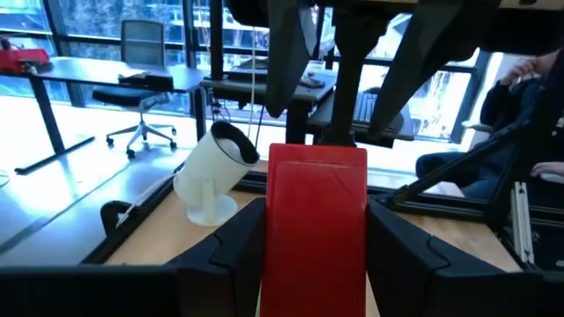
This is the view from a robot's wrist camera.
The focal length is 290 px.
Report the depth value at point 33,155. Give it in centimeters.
246.5

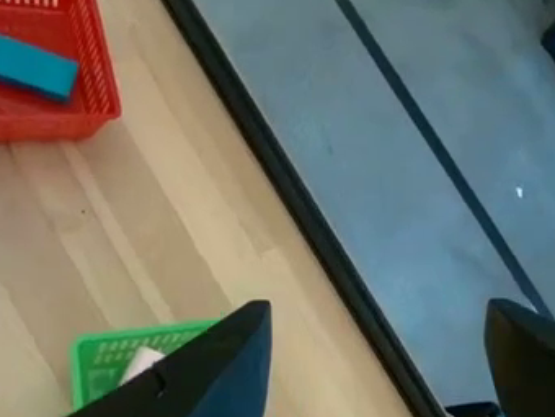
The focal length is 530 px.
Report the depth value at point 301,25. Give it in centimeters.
189.2

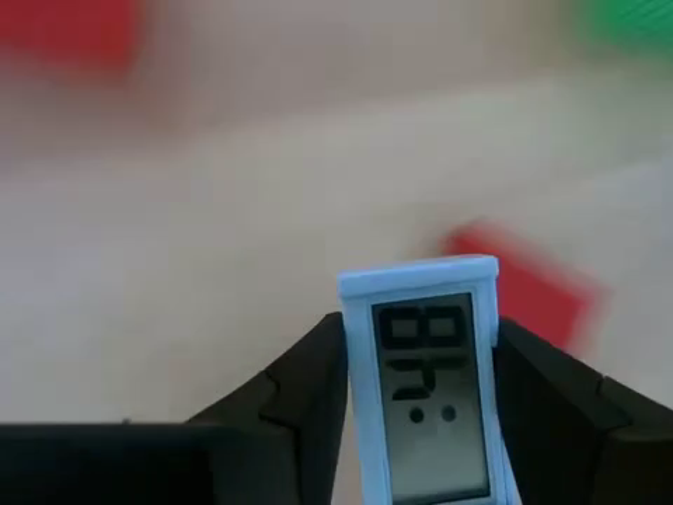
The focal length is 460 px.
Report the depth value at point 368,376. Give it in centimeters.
9.7

